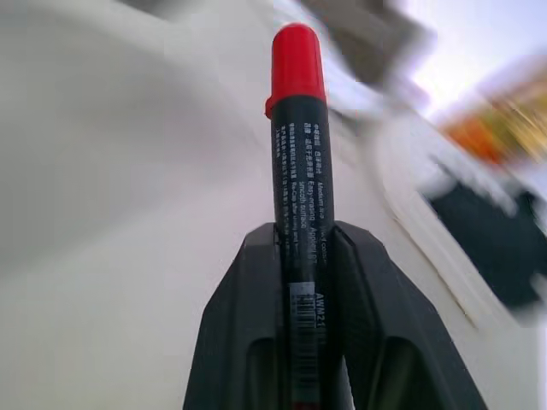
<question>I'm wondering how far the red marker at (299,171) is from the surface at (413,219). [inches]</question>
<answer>about 11.9 inches</answer>
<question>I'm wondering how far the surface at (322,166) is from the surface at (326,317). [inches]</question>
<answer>about 1.5 inches</answer>
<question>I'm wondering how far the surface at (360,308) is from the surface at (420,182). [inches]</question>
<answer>about 12.3 inches</answer>
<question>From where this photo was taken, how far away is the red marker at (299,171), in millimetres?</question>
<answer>about 88 millimetres</answer>
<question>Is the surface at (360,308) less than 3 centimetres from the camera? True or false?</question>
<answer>false</answer>
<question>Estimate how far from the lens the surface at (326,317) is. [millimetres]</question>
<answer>about 76 millimetres</answer>
